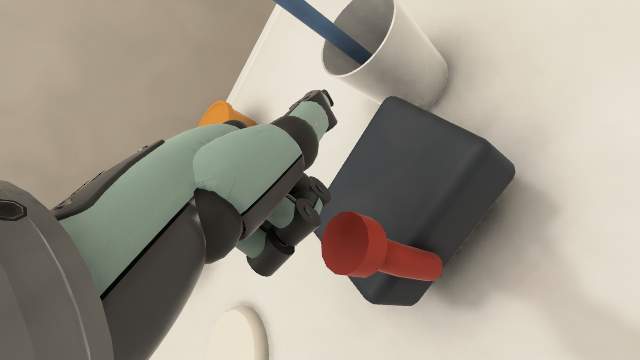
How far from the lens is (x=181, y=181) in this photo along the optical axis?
7.5cm

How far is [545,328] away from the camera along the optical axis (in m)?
0.188

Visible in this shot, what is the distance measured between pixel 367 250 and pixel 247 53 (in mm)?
2143

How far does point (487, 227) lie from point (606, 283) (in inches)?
2.59

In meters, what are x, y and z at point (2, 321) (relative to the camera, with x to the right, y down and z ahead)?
(-0.031, 0.014, 0.033)

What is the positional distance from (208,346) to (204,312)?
0.063 m

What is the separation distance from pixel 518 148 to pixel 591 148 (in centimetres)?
3.8

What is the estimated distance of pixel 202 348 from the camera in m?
0.435

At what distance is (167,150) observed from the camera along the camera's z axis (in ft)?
0.274

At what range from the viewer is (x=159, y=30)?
1791mm

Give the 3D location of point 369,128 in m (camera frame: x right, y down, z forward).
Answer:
(0.033, -0.034, 0.223)

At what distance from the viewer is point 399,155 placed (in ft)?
0.654

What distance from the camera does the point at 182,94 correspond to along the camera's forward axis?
6.582ft

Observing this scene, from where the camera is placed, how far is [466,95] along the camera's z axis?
10.35 inches

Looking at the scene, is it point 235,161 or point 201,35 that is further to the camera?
point 201,35

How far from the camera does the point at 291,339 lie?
1.070 feet

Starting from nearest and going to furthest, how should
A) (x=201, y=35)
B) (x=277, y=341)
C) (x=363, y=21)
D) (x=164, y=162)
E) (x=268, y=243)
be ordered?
(x=164, y=162) < (x=268, y=243) < (x=363, y=21) < (x=277, y=341) < (x=201, y=35)

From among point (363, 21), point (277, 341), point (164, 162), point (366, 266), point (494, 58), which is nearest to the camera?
point (164, 162)

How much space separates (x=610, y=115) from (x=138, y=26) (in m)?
2.040

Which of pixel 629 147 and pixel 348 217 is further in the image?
pixel 629 147

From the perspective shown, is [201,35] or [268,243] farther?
[201,35]

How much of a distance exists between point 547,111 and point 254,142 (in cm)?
21.1

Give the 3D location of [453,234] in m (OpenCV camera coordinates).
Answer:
(0.075, 0.031, 0.190)
